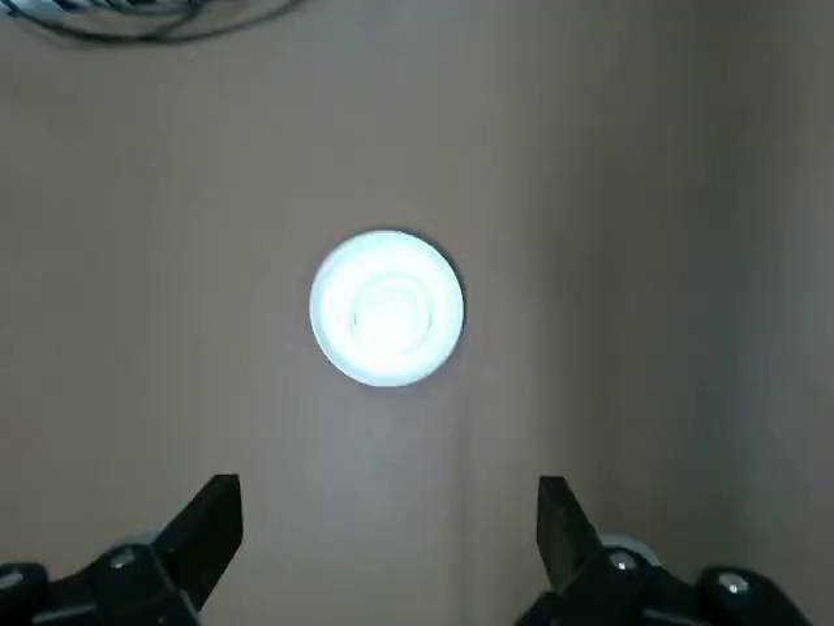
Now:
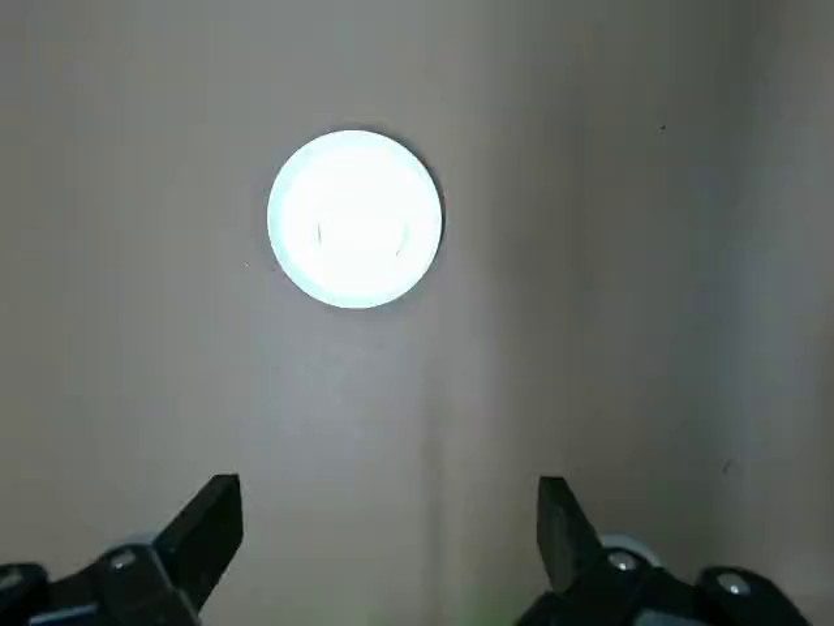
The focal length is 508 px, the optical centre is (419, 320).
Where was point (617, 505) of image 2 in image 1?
hidden
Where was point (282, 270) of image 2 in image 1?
[322, 352]
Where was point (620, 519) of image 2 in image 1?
hidden
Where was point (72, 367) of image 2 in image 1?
[136, 441]
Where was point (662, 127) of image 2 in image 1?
[659, 219]
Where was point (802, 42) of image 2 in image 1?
[778, 144]
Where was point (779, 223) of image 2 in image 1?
[778, 301]
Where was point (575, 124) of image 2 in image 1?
[579, 220]
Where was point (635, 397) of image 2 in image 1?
[652, 467]
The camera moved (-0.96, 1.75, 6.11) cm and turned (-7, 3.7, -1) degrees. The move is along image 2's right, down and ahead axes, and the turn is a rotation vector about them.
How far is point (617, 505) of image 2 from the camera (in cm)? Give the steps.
Match in image 1: hidden, so can't triangulate
Estimated depth ≈ 60.5 cm
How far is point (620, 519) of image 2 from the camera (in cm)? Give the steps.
Match in image 1: hidden, so can't triangulate
Estimated depth ≈ 60.8 cm
